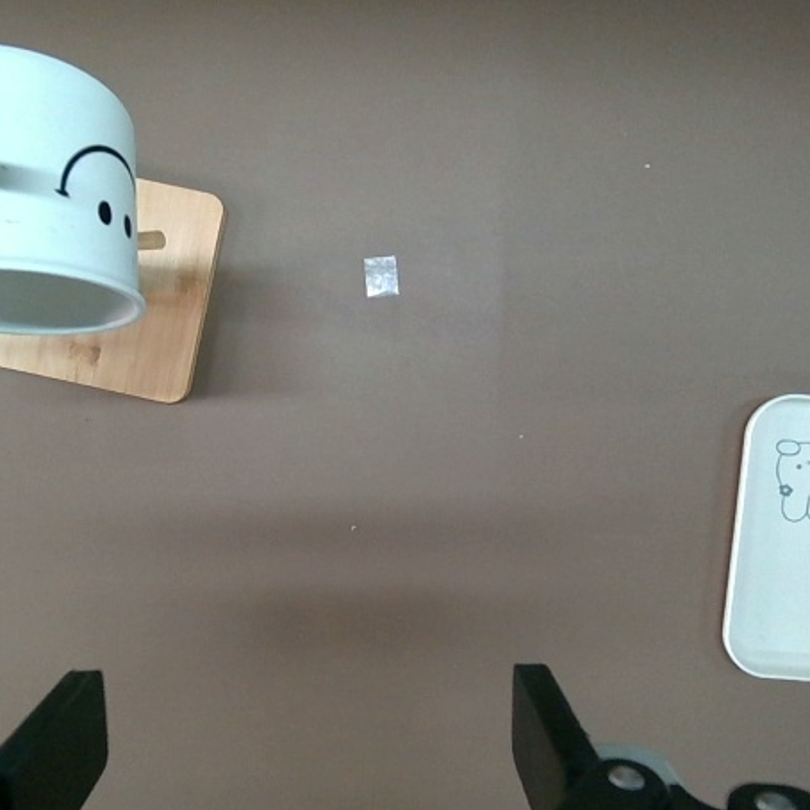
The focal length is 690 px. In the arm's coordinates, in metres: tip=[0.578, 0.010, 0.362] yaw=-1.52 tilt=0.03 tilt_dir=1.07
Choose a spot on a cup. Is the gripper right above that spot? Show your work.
Cup: pixel (13, 191)
Where the gripper would land: (356, 467)
Gap right in the picture: about -0.107 m
Gap up in the picture: about 0.139 m
Picture right, in the arm's axes = (cos(yaw), sin(yaw)) = (cos(-1.52), sin(-1.52)) = (0.051, -0.999)
Picture up, in the arm's axes = (-sin(yaw), cos(yaw)) = (0.999, 0.051)
Move = gap right * picture right + gap up * picture up = -0.107 * (0.051, -0.999) + 0.139 * (0.999, 0.051) = (0.133, 0.114) m
Goal = tip + move = (0.578, 0.010) + (0.133, 0.114) = (0.711, 0.124) m
Distance to move = sqrt(0.133^2 + 0.114^2) = 0.175 m
Lined up (within 0.02 m)? 0.175 >= 0.02, so no
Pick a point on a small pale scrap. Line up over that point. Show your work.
Small pale scrap: pixel (384, 277)
Where the gripper would land: (356, 467)
Gap right in the picture: about 0.025 m
Gap up in the picture: about 0.144 m
Picture right, in the arm's axes = (cos(yaw), sin(yaw)) = (cos(-1.52), sin(-1.52)) = (0.051, -0.999)
Picture up, in the arm's axes = (-sin(yaw), cos(yaw)) = (0.999, 0.051)
Move = gap right * picture right + gap up * picture up = 0.025 * (0.051, -0.999) + 0.144 * (0.999, 0.051) = (0.145, -0.018) m
Goal = tip + move = (0.578, 0.010) + (0.145, -0.018) = (0.723, -0.008) m
Distance to move = sqrt(0.145^2 + (-0.018)^2) = 0.146 m
Lined up before moving (within 0.02 m)? 0.146 >= 0.02, so no
